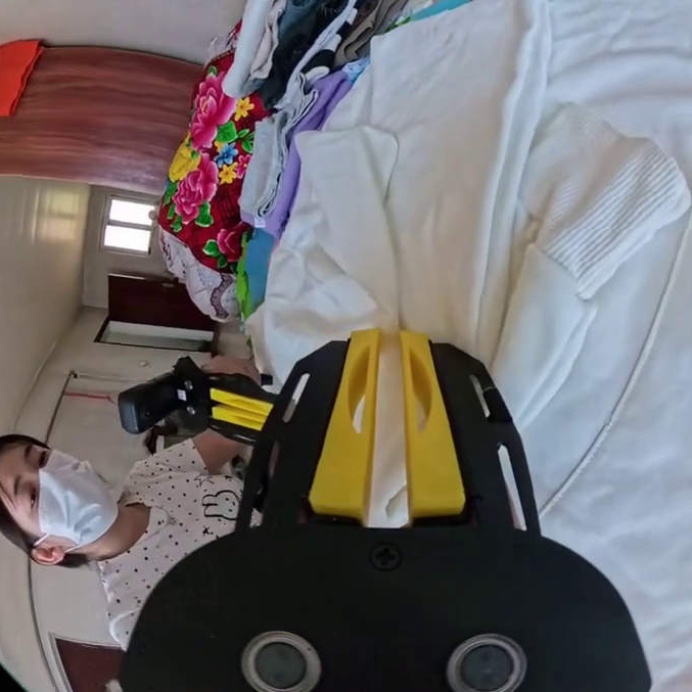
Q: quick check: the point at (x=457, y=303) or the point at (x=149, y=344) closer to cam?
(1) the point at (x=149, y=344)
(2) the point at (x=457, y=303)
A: 2
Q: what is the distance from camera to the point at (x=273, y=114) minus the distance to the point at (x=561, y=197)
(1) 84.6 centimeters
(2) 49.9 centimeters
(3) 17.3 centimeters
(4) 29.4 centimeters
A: 2
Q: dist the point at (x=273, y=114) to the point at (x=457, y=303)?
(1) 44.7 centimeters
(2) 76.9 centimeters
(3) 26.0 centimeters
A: 2
